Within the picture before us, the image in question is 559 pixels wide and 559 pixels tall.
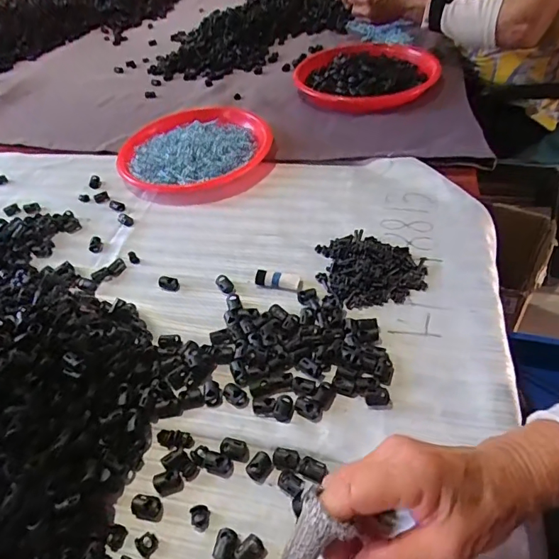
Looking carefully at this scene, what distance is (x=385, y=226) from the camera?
51.4cm

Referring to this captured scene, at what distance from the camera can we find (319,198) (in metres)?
0.570

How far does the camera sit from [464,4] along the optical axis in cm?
57.8

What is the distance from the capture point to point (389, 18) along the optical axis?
70.1 centimetres

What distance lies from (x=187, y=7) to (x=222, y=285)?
944 millimetres

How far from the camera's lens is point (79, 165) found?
687 millimetres

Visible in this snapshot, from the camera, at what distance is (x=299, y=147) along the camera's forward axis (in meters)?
0.639

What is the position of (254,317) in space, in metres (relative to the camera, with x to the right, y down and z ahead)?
(-0.025, 0.037, 0.441)

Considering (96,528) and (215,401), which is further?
(215,401)

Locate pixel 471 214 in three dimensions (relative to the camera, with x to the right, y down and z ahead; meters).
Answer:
(0.215, -0.073, 0.501)

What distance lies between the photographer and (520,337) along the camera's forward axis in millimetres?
652

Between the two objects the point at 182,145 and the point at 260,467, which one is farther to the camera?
the point at 182,145

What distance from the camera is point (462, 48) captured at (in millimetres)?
654

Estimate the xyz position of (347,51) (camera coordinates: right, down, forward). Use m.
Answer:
(0.108, -0.360, 0.706)

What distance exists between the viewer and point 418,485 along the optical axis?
0.760ft

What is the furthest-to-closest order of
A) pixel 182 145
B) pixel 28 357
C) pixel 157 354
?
pixel 182 145 > pixel 157 354 > pixel 28 357

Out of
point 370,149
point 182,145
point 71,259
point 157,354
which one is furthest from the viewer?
point 182,145

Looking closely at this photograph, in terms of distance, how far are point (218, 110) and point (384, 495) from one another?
2.027 feet

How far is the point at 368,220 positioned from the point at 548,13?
32.7cm

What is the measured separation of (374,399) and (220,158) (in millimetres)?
415

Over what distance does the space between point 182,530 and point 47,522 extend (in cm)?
9.1

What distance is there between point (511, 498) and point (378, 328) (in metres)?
0.196

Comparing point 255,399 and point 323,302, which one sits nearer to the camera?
point 255,399
